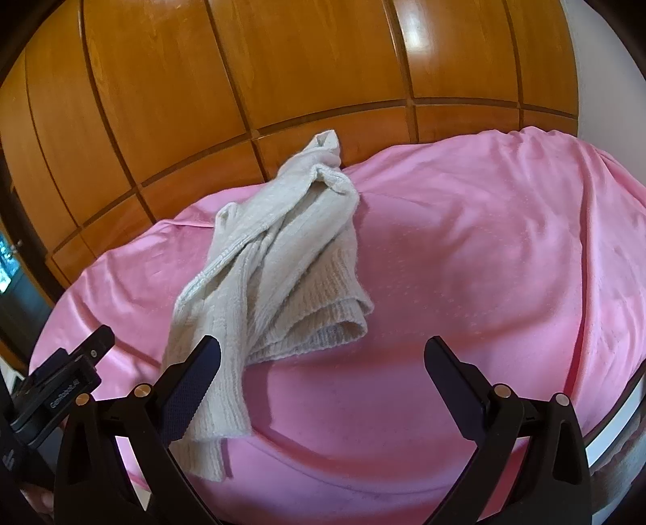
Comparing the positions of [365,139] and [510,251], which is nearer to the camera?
[510,251]

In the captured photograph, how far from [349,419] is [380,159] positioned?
488 millimetres

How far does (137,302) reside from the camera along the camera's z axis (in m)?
0.356

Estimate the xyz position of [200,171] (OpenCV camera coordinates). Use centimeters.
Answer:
(-31.9, -25.4, 55.9)

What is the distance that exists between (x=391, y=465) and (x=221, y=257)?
10.41 inches

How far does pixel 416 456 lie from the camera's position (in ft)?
0.430

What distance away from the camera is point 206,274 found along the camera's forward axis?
26.1 cm

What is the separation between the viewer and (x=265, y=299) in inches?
8.87

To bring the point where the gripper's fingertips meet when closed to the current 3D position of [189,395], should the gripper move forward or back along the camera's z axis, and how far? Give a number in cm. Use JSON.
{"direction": "back", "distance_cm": 5.5}

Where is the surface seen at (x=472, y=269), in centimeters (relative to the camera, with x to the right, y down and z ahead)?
(16.6, 0.0, 24.4)

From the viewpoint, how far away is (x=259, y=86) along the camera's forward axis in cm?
43.0

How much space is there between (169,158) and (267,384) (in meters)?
0.617

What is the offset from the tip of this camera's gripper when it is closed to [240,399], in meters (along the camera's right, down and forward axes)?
(-0.062, 0.059, 0.031)

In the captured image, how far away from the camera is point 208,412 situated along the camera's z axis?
0.152 m

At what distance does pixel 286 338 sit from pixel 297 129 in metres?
0.485

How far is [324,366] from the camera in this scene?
20.3 centimetres

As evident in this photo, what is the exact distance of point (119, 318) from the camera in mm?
338

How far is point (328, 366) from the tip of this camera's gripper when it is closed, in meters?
0.086

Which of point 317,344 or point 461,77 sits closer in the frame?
point 317,344

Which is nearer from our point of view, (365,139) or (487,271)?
(487,271)

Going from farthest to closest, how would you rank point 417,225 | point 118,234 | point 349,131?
point 118,234
point 349,131
point 417,225

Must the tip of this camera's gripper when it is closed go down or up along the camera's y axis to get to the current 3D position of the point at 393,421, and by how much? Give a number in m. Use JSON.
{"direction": "down", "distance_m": 0.076}

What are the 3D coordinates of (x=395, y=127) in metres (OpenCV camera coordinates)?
(0.170, -0.336, 0.506)

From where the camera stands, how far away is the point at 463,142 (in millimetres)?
450

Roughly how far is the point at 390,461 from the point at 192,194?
0.704m

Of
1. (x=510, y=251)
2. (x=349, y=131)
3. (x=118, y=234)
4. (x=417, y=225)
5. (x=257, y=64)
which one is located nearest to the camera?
(x=510, y=251)

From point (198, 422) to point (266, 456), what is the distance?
0.190ft
